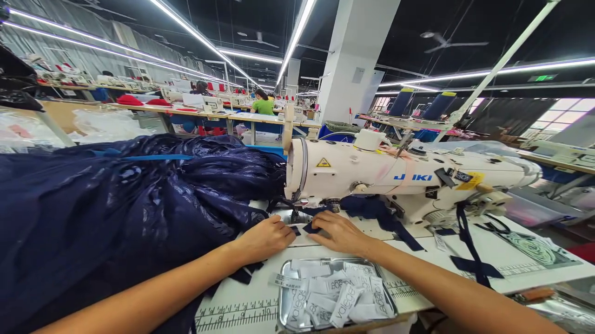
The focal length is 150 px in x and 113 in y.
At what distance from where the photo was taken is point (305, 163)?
0.652 ft

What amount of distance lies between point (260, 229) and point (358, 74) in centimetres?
293.0

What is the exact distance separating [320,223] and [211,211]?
8.02 inches

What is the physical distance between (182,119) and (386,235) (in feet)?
7.80

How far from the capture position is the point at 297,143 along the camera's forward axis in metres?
0.21

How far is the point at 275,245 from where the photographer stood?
0.23 m

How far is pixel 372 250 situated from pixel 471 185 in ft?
0.78

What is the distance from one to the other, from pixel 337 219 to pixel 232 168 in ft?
0.86

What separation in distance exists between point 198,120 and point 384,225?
7.434ft

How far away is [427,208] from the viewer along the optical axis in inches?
12.09

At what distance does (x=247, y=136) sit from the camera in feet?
8.33

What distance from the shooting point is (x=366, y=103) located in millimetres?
2684

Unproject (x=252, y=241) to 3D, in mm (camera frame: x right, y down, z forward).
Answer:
(-82, 155, 232)

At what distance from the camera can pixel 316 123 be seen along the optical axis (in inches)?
80.11

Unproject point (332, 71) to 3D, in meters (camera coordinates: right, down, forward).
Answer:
(0.408, -1.912, 2.208)

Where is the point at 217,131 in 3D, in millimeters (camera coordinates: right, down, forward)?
(-1693, -903, 2841)

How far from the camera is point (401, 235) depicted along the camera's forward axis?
1.121ft

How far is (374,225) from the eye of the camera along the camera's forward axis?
1.193 feet
